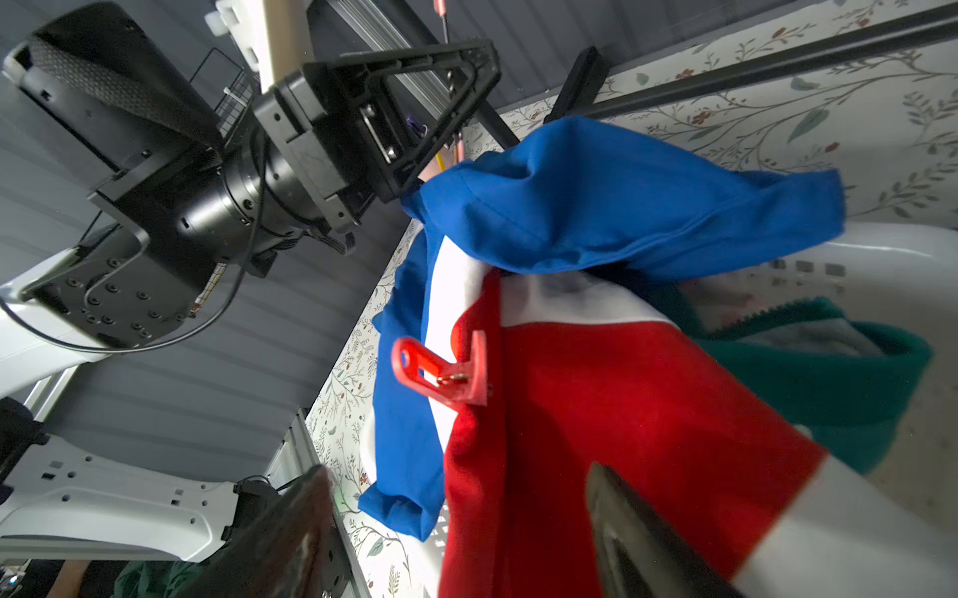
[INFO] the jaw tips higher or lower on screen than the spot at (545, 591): higher
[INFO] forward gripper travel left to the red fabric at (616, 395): 2.9 centimetres
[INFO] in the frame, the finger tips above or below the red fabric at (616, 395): below
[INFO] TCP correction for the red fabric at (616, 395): 5.3 centimetres to the right; 0.5 centimetres up
